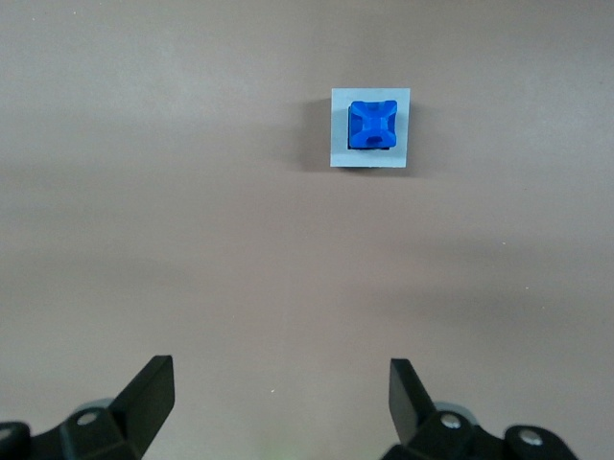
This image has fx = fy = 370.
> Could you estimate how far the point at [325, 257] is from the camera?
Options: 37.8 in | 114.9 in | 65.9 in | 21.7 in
21.7 in
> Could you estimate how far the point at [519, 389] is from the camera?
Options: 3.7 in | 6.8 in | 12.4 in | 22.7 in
22.7 in
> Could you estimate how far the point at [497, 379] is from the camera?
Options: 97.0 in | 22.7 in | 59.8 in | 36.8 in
22.7 in
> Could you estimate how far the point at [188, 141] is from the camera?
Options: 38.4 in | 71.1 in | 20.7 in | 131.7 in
20.7 in
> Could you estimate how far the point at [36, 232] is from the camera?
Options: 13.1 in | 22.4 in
22.4 in
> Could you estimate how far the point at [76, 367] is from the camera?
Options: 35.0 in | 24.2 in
24.2 in
